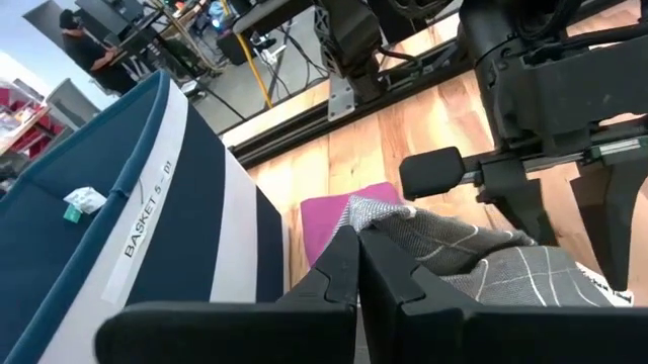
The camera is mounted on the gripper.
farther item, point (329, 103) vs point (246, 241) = point (329, 103)
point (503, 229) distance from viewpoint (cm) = 31.8
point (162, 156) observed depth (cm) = 24.1
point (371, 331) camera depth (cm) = 8.4
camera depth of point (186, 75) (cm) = 370.4
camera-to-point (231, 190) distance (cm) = 34.6
